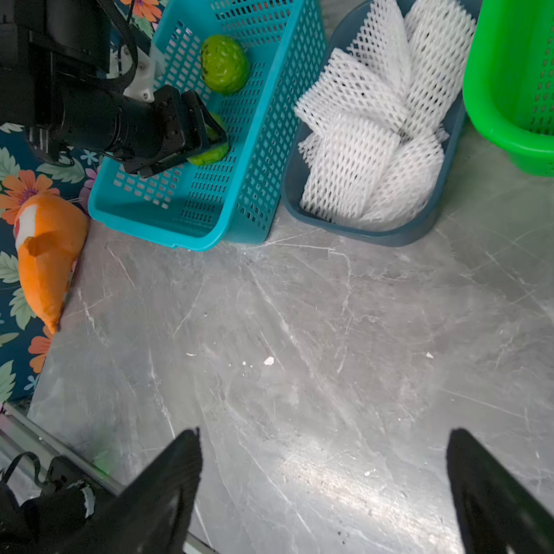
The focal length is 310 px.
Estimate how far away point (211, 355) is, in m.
0.404
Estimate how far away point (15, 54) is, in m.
0.224
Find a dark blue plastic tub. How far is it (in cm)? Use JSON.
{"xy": [403, 235], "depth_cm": 27.1}
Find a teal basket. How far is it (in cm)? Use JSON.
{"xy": [191, 206], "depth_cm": 48.6}
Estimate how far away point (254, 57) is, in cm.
50.2
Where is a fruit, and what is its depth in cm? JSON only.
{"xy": [225, 60], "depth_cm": 45.0}
